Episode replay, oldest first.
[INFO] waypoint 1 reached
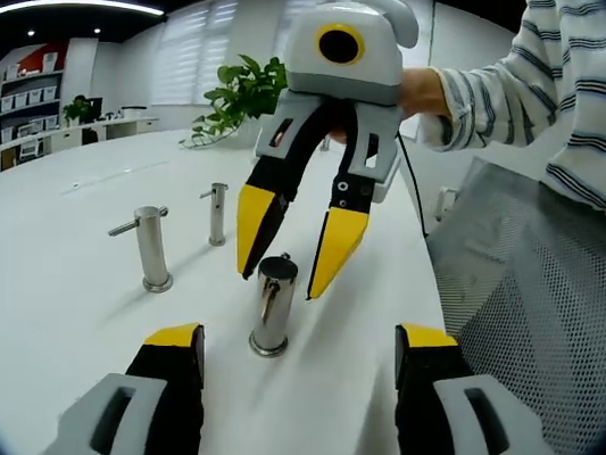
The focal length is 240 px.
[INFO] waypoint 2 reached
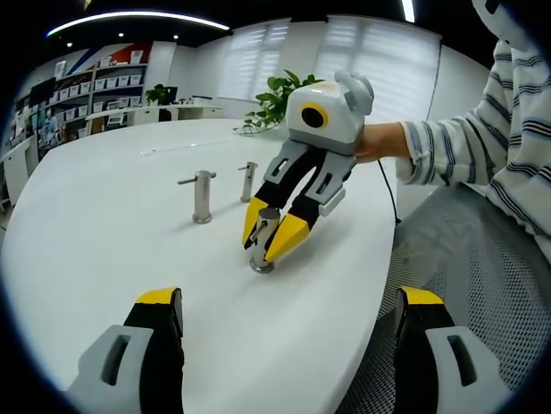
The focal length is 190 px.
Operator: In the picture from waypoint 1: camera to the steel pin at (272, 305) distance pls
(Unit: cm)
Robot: About 11.9 cm.
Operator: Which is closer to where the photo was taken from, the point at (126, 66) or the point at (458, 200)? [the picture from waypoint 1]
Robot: The point at (458, 200).
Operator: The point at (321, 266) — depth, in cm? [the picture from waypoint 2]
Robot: About 20.8 cm.
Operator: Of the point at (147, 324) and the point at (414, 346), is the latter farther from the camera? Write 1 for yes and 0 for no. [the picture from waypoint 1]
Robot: 0
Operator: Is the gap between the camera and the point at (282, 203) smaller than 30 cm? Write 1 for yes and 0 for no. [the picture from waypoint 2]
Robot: 1
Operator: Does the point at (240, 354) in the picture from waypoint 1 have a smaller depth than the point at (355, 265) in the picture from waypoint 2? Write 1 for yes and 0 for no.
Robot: 1
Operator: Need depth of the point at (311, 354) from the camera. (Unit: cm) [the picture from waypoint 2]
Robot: About 11.6 cm.
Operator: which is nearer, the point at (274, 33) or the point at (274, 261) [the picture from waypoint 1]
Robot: The point at (274, 261).
